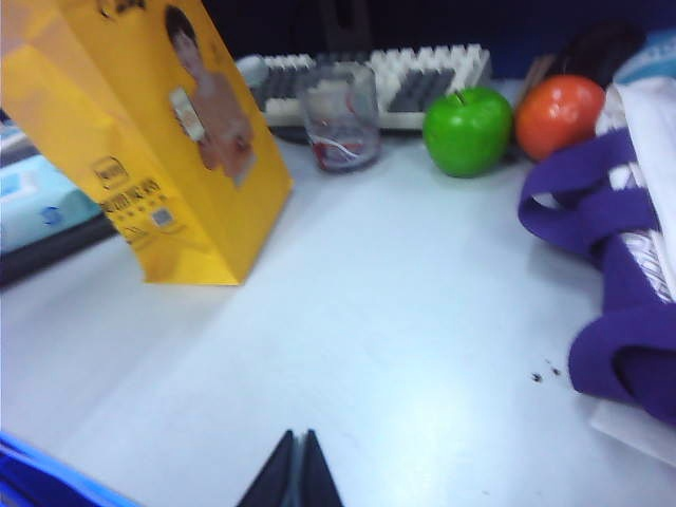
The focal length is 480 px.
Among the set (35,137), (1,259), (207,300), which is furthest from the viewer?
(1,259)

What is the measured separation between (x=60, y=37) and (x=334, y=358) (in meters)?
0.25

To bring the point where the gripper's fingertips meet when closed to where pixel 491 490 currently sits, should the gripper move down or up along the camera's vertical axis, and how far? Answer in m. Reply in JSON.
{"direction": "down", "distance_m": 0.078}

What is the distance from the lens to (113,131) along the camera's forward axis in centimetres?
30.6

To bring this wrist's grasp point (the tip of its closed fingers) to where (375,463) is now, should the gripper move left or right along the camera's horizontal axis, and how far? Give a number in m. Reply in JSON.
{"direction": "right", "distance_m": 0.025}

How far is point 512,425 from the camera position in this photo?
0.26m

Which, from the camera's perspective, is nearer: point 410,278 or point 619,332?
point 619,332

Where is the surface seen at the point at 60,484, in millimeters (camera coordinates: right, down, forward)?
(-162, 133, 275)

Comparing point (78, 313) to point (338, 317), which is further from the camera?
point (78, 313)

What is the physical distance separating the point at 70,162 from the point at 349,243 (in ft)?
0.70

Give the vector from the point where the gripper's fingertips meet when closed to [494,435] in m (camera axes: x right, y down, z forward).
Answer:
(0.088, 0.060, 0.158)

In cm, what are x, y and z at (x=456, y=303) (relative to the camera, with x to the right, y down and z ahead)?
(7.8, 3.6, 33.1)

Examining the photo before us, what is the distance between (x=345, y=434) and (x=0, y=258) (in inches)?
14.45

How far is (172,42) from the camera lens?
0.32 metres

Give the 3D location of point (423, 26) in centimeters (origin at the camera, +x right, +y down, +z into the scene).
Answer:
(10.1, -28.7, 61.6)

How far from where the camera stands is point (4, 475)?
0.28 metres

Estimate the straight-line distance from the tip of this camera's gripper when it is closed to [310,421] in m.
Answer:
0.19

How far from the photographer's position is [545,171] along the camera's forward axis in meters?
0.33

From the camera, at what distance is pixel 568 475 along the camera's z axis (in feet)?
0.76

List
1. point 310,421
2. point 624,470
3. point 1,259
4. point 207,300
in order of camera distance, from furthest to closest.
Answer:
1. point 1,259
2. point 207,300
3. point 310,421
4. point 624,470

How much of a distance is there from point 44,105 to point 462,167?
0.33m

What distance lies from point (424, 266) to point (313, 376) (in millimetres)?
122

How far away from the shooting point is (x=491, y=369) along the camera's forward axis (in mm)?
286

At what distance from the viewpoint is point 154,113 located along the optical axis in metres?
0.31

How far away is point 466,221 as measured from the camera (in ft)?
1.32

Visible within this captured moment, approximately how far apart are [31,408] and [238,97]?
26.9 centimetres

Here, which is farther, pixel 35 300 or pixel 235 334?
pixel 35 300
